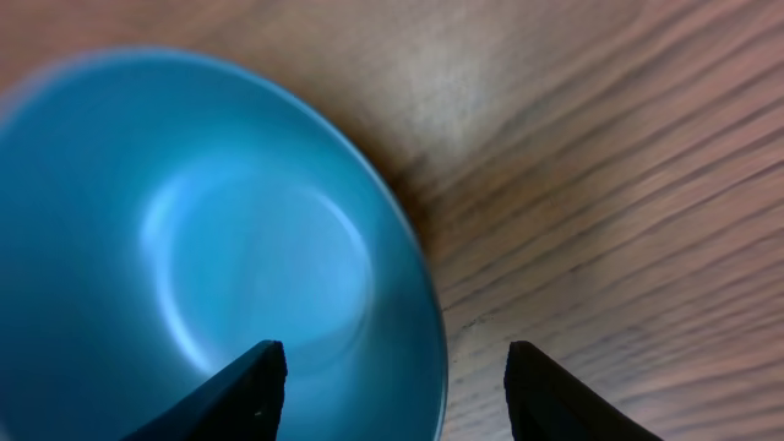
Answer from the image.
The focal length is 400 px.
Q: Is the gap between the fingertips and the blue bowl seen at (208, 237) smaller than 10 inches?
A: yes
